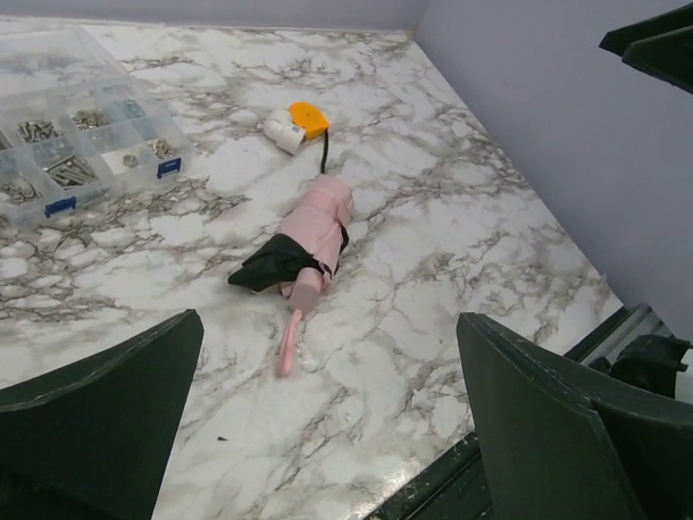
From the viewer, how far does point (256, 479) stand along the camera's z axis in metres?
0.400

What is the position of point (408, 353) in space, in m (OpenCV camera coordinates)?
(0.076, 0.114, 0.539)

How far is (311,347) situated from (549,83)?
67.3cm

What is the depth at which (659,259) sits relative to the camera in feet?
2.477

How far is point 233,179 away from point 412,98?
44.0 cm

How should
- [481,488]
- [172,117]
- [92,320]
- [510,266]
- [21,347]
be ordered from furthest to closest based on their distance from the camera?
1. [510,266]
2. [172,117]
3. [481,488]
4. [92,320]
5. [21,347]

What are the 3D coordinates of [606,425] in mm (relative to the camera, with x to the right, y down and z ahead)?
(39, 25, 65)

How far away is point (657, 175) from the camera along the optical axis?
72.4cm

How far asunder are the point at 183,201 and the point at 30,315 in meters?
0.197

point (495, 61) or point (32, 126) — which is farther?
point (495, 61)

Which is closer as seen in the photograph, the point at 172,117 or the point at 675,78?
the point at 675,78

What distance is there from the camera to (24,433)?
0.218 ft

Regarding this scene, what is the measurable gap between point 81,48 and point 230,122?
0.205 metres

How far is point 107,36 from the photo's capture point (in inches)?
24.03

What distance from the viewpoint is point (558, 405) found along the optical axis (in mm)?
79

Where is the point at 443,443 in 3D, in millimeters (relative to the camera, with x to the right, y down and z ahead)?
(110, 207, 495)

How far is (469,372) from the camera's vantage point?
0.441ft

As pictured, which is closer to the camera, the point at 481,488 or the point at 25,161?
the point at 25,161

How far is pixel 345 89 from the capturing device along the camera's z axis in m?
0.774

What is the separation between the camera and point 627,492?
62 millimetres

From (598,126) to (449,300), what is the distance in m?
0.445

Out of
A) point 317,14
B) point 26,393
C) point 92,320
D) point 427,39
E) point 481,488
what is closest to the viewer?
point 26,393

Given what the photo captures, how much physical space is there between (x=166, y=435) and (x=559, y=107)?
34.75 inches
